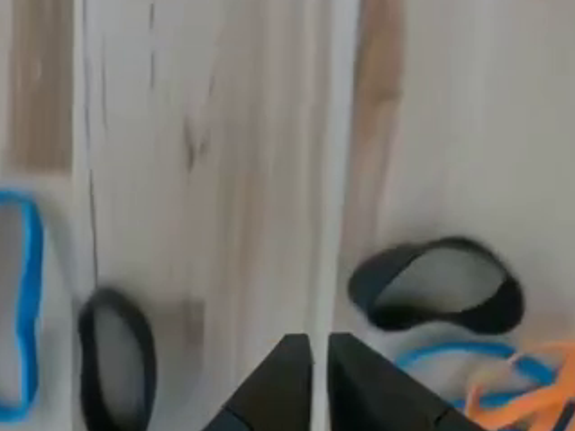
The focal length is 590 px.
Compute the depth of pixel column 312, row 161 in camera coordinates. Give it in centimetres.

around 19.3 cm

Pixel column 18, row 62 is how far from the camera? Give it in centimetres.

around 17.9 cm

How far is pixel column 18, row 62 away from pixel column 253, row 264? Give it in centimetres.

around 9.6 cm

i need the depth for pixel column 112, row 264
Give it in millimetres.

around 189 mm

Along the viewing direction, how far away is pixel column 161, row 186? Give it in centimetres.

around 18.8 cm

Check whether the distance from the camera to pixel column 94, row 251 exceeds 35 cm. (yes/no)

no

